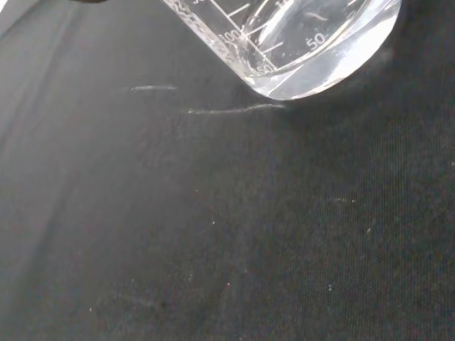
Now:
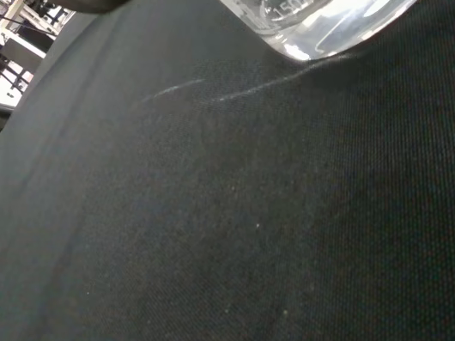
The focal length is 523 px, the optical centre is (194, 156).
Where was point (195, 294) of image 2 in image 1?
[167, 265]
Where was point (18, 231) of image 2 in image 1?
[2, 188]
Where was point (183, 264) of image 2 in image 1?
[158, 242]
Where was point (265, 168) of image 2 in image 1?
[221, 181]
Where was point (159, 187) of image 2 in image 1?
[137, 177]
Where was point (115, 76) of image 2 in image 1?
[90, 56]
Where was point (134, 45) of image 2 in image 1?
[108, 29]
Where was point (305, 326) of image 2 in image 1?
[240, 294]
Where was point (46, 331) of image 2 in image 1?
[44, 279]
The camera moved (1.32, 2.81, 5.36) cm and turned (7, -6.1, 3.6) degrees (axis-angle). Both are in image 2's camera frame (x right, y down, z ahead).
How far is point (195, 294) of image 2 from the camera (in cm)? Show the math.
In image 1: (167, 265)
Lens distortion: small
With the camera's turn undone = (167, 265) rotated by (-7, 6.1, -3.6) degrees = (232, 334)
Disparity in y = 334 - 294 = 40 px
Pixels from centre = 334 - 156 = 178 px
Depth = (focal length * move down - pixels from centre * move ahead) / disparity = (523 * 2.81 - 178 * 5.36) / 40 = (1469.63 - 954.08) / 40 = 515.55 / 40 = 12.9 cm
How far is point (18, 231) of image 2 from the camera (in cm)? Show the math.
In image 1: (2, 188)
Lens distortion: small
With the camera's turn undone = (2, 188) rotated by (-7, 6.1, -3.6) degrees = (65, 261)
Disparity in x = 65 - 18 = 47 px
Pixels from centre = 65 - 194 = -129 px
Depth = (focal length * move right - pixels from centre * move ahead) / disparity = (523 * 1.32 - (-129) * 5.36) / 47 = (690.36 - (-691.44)) / 47 = 1381.8 / 47 = 29.4 cm
